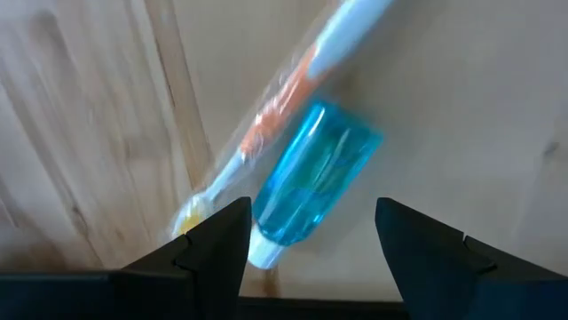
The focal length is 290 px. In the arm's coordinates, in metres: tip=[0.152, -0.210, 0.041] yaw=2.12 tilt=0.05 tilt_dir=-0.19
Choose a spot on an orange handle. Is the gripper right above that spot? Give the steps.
Orange handle: at (284, 116)
Spot straight below the gripper: (308, 176)
Offset right in the image ≈ -0.011 m
Offset up in the image ≈ 0.028 m
Image right, in the arm's axes = (cos(yaw), sin(yaw)) = (cos(2.12), sin(2.12)) = (-0.522, 0.853)
Image up, in the arm's axes = (-sin(yaw), cos(yaw)) = (-0.853, -0.522)
Move = offset right * image right + offset up * image up = -0.011 * (-0.522, 0.853) + 0.028 * (-0.853, -0.522) = (-0.018, -0.024) m
New position = tip + move = (0.152, -0.210) + (-0.018, -0.024) = (0.134, -0.234) m
Distance to move = sqrt((-0.018)^2 + (-0.024)^2) = 0.030 m
Lined up (within 0.02 m)? 0.030 >= 0.02, so no
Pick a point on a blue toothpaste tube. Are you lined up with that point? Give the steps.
Blue toothpaste tube: at (310, 181)
Spot straight below the gripper: (308, 176)
Offset right in the image ≈ 0.002 m
Offset up in the image ≈ -0.003 m
Image right, in the arm's axes = (cos(yaw), sin(yaw)) = (cos(2.12), sin(2.12)) = (-0.522, 0.853)
Image up, in the arm's axes = (-sin(yaw), cos(yaw)) = (-0.853, -0.522)
Move = offset right * image right + offset up * image up = 0.002 * (-0.522, 0.853) + (-0.003) * (-0.853, -0.522) = (0.002, 0.003) m
New position = tip + move = (0.152, -0.210) + (0.002, 0.003) = (0.154, -0.207) m
Distance to move = sqrt(0.002^2 + 0.003^2) = 0.004 m
Lined up (within 0.02 m)? 0.004 < 0.02, so yes
